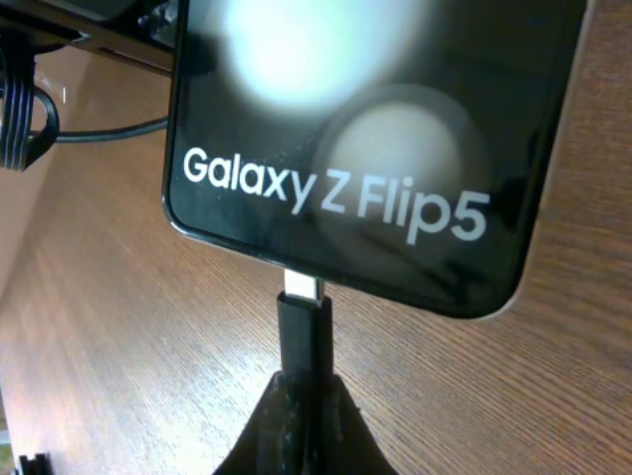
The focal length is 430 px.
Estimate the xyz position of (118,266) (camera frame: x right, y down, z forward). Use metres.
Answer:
(-0.184, 0.027, 0.400)

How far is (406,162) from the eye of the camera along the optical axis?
67mm

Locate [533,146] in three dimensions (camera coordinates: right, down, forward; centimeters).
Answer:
(3.0, -1.2, 5.8)

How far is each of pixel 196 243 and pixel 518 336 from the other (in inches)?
9.08

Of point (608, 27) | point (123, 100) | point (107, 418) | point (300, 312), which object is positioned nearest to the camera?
point (300, 312)

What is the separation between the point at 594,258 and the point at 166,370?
270 mm

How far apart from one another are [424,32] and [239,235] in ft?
0.154

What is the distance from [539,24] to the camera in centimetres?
5.7

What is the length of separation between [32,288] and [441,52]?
0.649m

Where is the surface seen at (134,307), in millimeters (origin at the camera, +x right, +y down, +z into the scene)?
(-152, 58, 359)

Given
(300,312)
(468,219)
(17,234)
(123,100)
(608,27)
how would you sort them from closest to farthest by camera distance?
(468,219), (300,312), (608,27), (123,100), (17,234)

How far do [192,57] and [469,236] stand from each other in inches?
2.43

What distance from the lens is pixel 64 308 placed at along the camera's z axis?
47.0 cm

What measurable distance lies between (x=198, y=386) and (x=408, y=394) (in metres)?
0.152

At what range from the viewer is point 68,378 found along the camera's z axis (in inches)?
16.47

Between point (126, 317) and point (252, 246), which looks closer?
point (252, 246)

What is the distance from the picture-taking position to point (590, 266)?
0.145 metres

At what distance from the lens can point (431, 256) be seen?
0.215 ft

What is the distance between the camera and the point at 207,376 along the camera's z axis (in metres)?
0.270

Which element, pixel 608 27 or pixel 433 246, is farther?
pixel 608 27

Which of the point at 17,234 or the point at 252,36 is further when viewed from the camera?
the point at 17,234

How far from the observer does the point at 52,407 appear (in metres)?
0.427

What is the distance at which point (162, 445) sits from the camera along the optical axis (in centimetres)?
28.5
